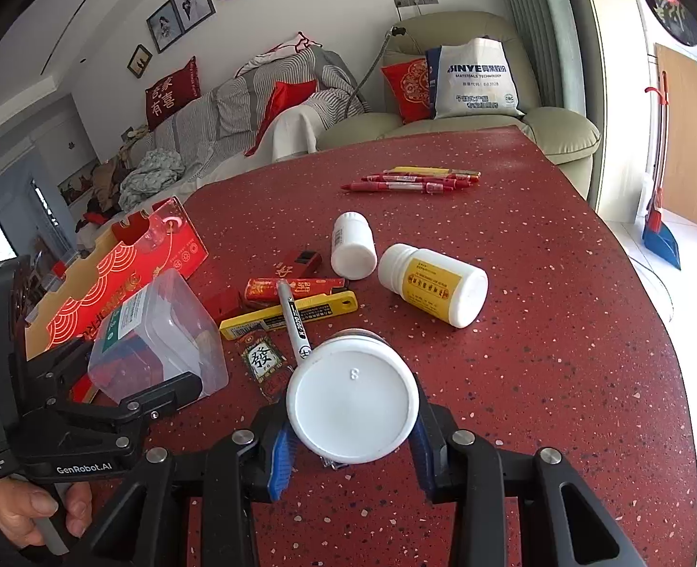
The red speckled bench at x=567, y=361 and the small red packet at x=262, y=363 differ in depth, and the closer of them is the red speckled bench.
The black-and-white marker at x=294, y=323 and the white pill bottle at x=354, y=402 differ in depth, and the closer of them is the white pill bottle.
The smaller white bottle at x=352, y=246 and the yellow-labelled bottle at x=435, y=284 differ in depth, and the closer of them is the yellow-labelled bottle.
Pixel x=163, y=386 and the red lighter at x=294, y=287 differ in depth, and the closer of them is pixel x=163, y=386.
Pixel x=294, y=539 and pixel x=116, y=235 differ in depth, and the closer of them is pixel x=294, y=539.
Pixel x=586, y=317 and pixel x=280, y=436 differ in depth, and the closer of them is pixel x=280, y=436.
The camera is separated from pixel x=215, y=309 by 23 centimetres.
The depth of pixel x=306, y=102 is 107 centimetres.
